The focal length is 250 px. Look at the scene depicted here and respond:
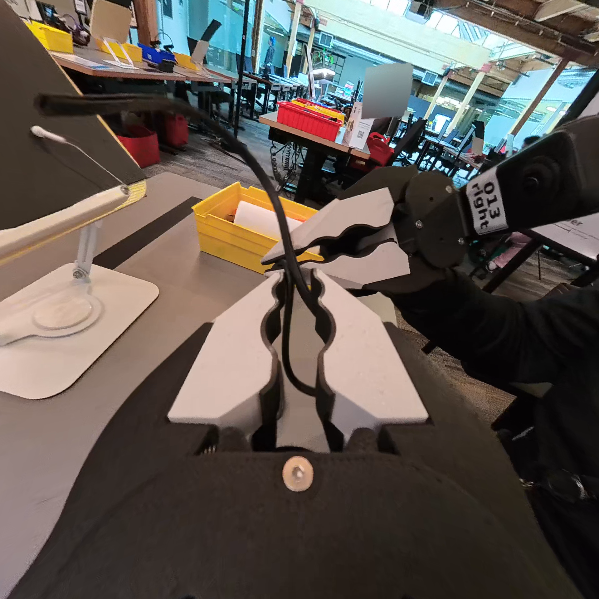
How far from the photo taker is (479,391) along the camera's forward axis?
4.784 feet

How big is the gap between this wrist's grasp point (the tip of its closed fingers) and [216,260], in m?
0.45

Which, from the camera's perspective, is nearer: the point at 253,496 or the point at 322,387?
the point at 253,496

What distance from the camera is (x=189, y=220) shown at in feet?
2.12

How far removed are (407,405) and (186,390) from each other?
6.0cm

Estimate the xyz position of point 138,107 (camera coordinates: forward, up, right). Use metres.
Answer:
(0.098, 0.075, -0.063)

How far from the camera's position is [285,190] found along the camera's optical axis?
9.460ft

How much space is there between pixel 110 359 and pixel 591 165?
47.3 cm

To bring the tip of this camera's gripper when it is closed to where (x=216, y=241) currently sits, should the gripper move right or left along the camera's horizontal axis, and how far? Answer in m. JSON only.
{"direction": "left", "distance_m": 0.176}

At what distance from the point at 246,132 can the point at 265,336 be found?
544.0 centimetres

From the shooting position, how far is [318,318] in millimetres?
104

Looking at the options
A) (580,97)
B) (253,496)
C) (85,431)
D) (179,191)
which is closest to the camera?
(253,496)

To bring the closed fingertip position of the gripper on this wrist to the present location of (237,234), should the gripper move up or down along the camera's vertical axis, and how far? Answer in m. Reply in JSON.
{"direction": "up", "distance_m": 0.114}

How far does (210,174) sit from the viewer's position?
270.0 cm

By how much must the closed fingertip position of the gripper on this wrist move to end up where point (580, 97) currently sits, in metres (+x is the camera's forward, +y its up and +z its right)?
(0.343, 0.383, 0.552)

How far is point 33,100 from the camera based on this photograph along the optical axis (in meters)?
0.28

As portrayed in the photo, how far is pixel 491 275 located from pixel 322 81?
3.06 meters

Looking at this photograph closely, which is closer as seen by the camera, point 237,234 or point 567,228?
point 237,234

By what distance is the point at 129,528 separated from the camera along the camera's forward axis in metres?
0.04

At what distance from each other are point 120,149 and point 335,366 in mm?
458

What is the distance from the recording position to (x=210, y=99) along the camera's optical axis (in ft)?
11.99

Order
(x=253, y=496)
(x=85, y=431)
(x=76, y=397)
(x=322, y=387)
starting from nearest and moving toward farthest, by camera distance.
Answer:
(x=253, y=496)
(x=322, y=387)
(x=85, y=431)
(x=76, y=397)

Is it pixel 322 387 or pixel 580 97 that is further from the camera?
pixel 580 97

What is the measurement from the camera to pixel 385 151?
2.21 meters

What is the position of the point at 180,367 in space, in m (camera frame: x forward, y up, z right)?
(0.076, -0.021, -0.036)

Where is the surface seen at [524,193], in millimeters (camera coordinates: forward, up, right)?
(142, 60, 128)

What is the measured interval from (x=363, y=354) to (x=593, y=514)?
0.35 meters
